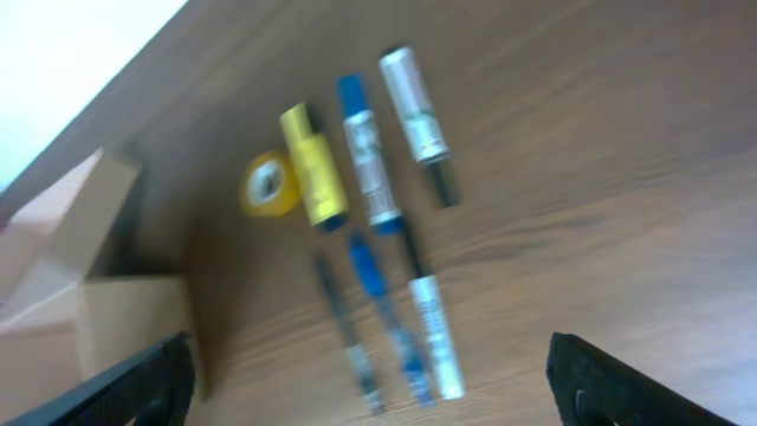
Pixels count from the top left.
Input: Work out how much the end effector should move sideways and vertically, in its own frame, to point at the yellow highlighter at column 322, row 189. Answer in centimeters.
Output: The gripper should go 4.6 cm to the left and 4.7 cm down.
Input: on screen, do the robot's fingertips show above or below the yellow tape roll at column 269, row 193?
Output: The robot's fingertips appear below the yellow tape roll at column 269, row 193 in the photo.
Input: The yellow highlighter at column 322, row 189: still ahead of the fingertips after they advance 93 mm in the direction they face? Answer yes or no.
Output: Yes
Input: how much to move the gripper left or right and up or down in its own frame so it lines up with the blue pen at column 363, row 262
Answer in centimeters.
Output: To center the blue pen at column 363, row 262 on the tool axis, the gripper moves 1.0 cm to the left and 9.3 cm down.
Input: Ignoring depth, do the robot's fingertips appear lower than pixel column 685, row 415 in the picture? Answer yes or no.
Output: No.
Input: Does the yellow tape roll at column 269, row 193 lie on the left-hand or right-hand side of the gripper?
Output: The yellow tape roll at column 269, row 193? left.
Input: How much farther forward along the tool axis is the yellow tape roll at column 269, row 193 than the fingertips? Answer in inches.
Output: That'd be 10.1 in.
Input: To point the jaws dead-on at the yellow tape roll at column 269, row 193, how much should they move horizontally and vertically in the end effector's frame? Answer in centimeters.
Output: The alignment correction needed for the yellow tape roll at column 269, row 193 in gripper coordinates is 9.9 cm to the left and 6.0 cm down.
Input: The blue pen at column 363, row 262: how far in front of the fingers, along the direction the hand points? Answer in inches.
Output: Roughly 7.5 in ahead of the tips.
